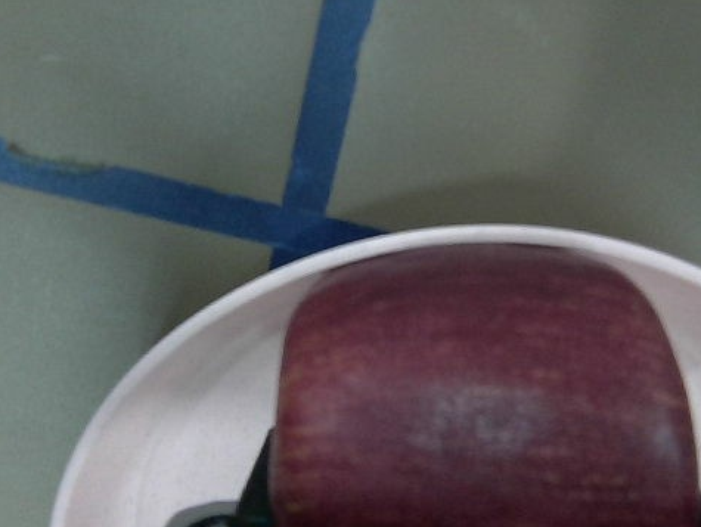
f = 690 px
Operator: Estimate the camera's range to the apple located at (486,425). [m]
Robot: Approximately 0.101 m.
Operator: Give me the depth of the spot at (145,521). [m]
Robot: Roughly 0.166 m from the viewpoint.
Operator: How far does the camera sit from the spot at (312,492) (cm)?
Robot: 10.6 cm.
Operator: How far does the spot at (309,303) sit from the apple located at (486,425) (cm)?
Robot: Just about 4.0 cm.
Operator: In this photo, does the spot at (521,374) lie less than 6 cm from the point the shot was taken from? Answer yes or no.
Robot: no
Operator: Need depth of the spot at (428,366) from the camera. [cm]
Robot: 10.5 cm.
